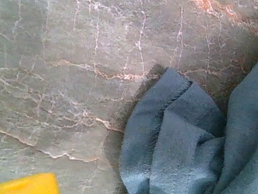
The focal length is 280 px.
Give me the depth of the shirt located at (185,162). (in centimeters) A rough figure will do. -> Looks like 13 cm.
